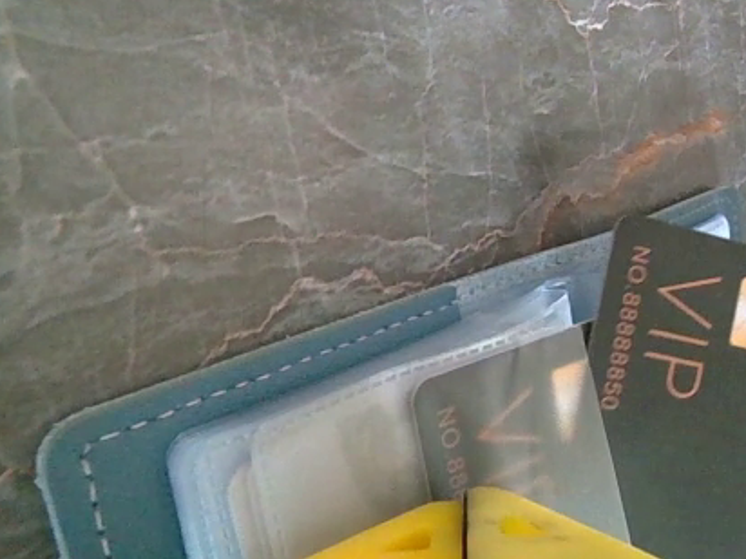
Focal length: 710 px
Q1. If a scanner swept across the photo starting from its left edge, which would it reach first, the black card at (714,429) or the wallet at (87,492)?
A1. the wallet

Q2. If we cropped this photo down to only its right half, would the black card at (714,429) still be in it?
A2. yes

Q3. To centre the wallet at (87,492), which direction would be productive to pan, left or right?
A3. left

